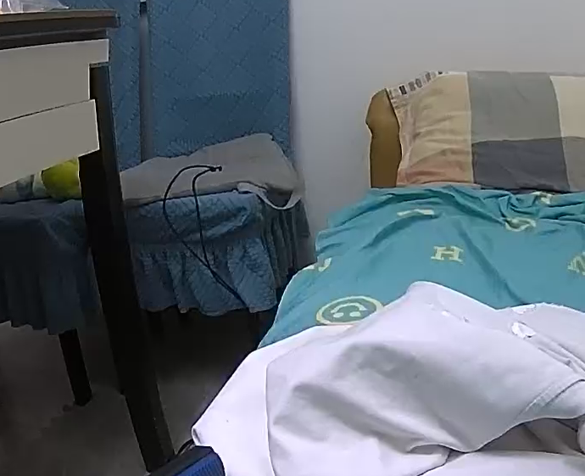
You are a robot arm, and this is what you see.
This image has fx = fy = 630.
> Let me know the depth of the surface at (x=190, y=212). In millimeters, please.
1168 mm
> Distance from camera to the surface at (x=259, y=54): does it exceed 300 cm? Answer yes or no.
no
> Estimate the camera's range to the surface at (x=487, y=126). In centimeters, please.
113.8 cm
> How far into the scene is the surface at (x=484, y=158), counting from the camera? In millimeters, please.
1097 mm
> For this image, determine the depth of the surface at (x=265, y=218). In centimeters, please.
121.7 cm
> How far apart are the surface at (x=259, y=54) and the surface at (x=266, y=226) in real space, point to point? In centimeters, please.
48.0 cm
